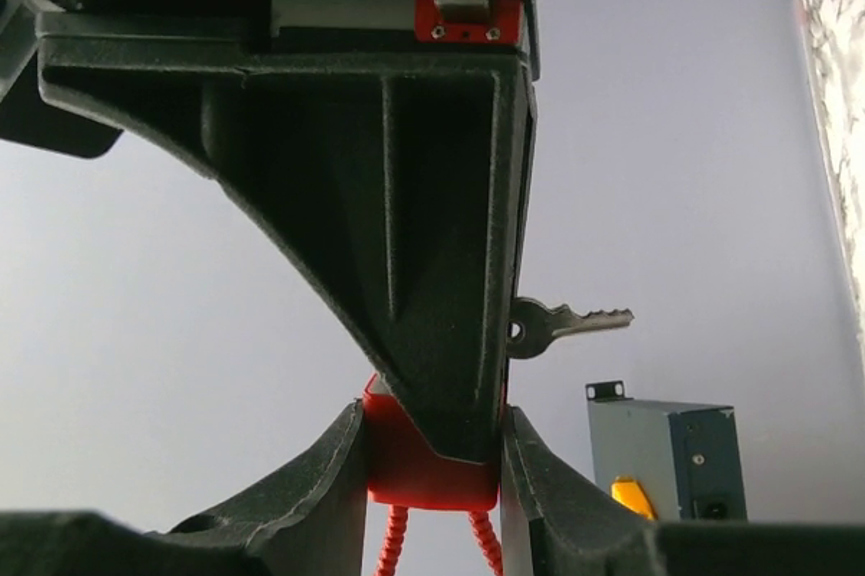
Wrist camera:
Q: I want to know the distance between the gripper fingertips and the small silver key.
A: 3.7 cm.
